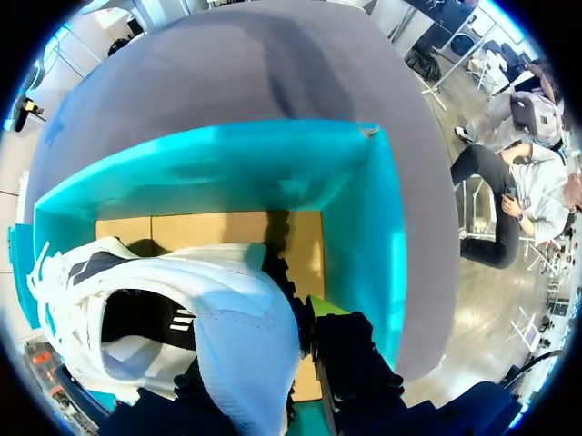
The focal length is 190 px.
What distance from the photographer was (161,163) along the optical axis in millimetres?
83

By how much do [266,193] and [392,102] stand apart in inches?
10.57

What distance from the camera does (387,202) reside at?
7.4 centimetres

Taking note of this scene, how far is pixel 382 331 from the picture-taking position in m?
0.075

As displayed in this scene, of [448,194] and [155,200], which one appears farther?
[448,194]

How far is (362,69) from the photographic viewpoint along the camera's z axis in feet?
0.787

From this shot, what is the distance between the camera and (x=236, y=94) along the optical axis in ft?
0.736

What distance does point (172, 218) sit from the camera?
20.3cm

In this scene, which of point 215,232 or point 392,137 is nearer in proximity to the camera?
point 215,232

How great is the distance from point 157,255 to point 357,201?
231 mm

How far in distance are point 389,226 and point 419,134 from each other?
269 mm

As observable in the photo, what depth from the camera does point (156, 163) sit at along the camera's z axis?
0.083m

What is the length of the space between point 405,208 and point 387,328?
0.194 meters

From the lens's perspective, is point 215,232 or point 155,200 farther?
point 215,232

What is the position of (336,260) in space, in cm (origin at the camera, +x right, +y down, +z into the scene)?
(4.0, 3.2, 15.7)

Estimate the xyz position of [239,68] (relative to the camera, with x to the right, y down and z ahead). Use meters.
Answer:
(-0.080, -0.249, 0.230)

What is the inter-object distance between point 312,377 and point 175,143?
0.922ft

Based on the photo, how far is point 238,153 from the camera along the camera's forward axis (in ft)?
0.284

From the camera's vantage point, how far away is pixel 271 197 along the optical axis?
15.9 centimetres

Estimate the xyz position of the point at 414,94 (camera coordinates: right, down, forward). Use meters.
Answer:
(0.233, -0.237, 0.242)

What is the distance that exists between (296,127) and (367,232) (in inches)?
2.51

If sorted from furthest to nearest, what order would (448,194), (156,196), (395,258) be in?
(448,194)
(156,196)
(395,258)

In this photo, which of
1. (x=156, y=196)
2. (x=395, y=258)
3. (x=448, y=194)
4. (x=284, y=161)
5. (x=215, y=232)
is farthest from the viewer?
(x=448, y=194)
